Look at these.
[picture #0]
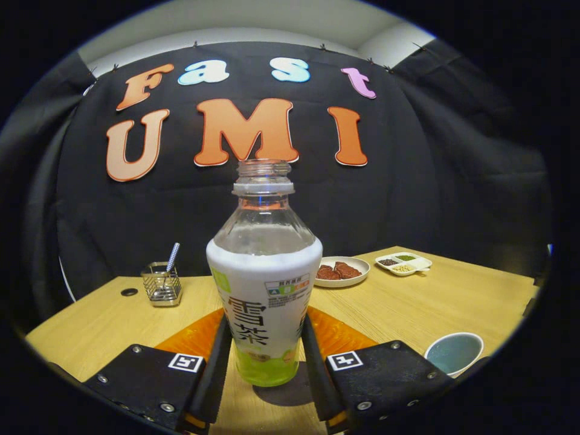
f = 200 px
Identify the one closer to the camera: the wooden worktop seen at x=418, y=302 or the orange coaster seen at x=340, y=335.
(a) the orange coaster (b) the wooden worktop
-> a
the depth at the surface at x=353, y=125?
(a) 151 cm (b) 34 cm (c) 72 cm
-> c
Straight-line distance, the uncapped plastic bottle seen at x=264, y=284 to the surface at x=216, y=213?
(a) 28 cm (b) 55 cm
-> b
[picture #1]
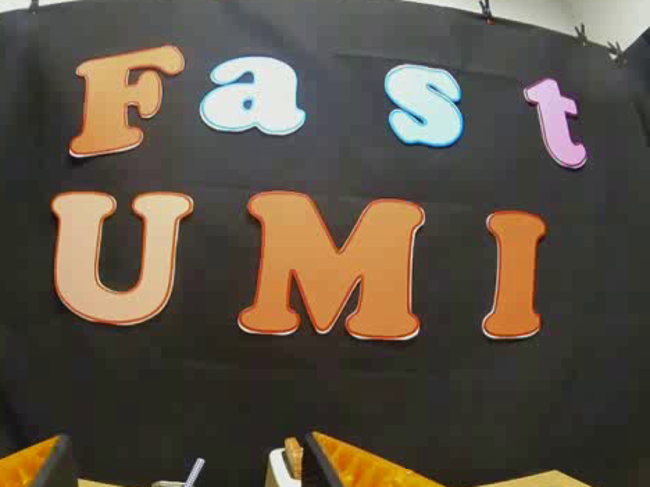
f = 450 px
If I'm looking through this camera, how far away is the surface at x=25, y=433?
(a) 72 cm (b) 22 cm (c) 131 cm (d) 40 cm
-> a
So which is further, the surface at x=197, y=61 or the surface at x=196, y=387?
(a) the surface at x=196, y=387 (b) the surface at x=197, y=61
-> b
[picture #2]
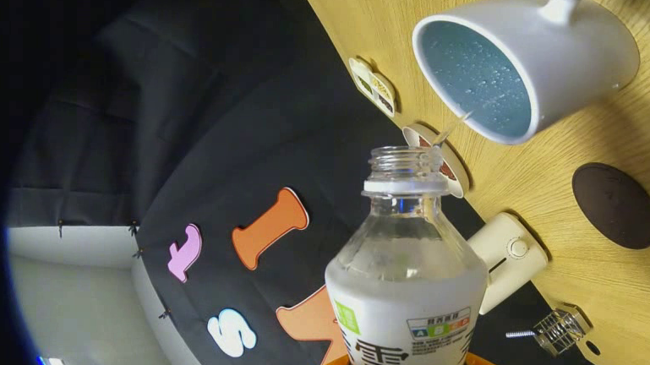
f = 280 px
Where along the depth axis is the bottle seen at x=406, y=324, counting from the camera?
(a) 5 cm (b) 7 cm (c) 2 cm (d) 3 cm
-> b
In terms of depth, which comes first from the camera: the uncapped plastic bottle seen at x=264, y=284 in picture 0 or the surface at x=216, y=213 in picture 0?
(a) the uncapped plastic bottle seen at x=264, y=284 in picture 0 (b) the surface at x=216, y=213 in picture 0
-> a
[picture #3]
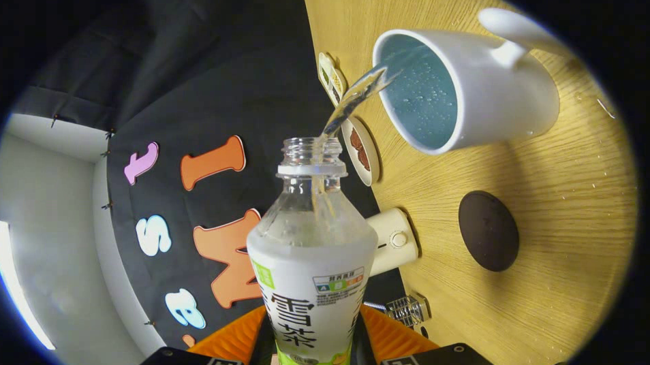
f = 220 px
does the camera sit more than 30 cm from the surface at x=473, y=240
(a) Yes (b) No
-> b
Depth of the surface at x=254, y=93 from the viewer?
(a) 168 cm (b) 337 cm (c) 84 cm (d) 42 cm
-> c
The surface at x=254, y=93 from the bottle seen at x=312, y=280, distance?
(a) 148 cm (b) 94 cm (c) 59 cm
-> b
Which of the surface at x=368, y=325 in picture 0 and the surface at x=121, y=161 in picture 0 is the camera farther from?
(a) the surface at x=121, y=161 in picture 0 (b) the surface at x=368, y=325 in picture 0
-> a
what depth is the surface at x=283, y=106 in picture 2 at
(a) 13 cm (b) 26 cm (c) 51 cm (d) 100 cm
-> d
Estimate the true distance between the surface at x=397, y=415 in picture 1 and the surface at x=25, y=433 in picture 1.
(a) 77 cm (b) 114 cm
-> a
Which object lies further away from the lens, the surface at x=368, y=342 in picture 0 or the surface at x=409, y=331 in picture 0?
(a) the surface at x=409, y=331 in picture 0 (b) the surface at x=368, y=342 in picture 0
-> a
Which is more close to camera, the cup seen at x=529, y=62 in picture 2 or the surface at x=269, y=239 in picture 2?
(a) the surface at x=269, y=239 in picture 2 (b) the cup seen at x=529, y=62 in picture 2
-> b
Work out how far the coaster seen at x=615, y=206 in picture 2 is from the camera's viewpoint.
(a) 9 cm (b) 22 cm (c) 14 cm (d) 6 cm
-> c
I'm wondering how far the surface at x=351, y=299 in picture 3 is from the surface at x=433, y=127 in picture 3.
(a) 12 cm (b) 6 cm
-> a
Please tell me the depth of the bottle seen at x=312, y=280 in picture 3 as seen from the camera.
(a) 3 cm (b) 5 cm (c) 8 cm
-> c
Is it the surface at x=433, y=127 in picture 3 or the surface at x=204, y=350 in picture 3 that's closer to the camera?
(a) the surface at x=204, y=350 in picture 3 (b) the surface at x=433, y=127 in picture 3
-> a
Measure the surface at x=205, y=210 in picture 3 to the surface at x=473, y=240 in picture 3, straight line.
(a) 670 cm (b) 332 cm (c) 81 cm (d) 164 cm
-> c
